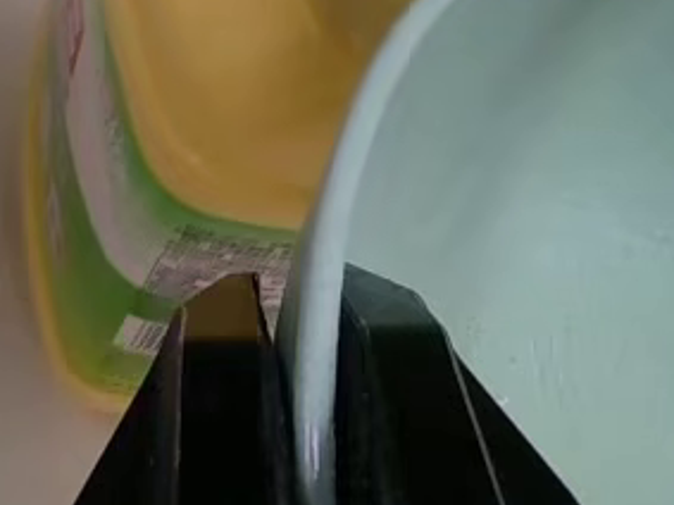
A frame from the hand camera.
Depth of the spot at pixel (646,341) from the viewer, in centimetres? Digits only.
14.1
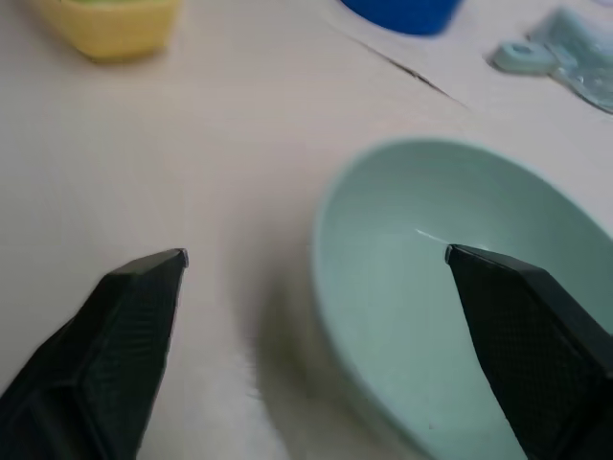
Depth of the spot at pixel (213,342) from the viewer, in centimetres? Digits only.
14.0
